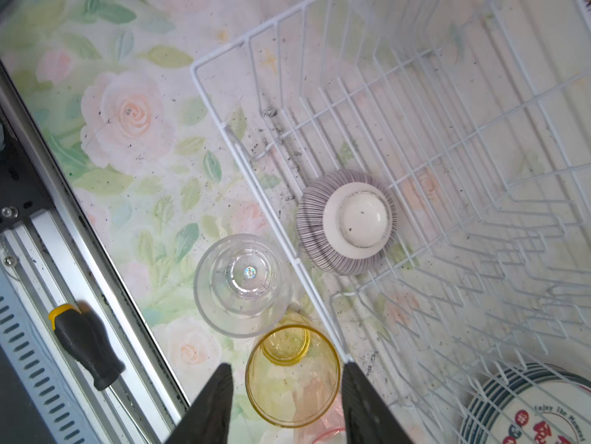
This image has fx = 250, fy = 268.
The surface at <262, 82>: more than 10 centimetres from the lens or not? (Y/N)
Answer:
Y
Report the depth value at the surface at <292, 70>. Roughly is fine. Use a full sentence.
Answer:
The estimated depth of the surface at <292, 70> from the camera is 32 centimetres.
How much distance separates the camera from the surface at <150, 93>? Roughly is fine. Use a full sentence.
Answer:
The z-distance from the camera to the surface at <150, 93> is 29 centimetres.
